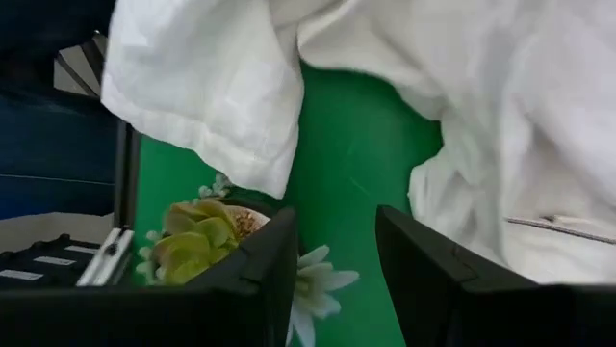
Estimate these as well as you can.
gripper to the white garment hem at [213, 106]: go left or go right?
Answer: left
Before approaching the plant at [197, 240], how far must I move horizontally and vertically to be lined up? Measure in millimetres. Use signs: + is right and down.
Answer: (-73, +41)
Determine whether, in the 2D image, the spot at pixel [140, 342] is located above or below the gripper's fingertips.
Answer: below
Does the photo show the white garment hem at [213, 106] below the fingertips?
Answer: no
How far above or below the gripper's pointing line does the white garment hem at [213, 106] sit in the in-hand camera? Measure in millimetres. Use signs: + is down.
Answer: -23
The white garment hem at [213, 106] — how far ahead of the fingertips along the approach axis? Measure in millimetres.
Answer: 130
